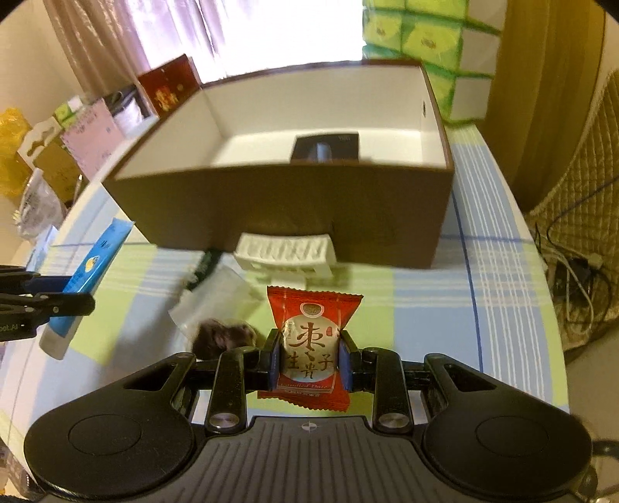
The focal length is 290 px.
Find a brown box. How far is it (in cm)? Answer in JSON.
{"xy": [211, 175], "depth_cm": 20.9}
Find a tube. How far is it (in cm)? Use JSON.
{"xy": [93, 267], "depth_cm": 19.4}
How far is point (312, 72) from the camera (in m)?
0.332
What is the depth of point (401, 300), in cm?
24.4
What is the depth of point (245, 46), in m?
1.094
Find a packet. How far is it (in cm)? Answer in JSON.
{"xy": [310, 320], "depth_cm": 12.9}
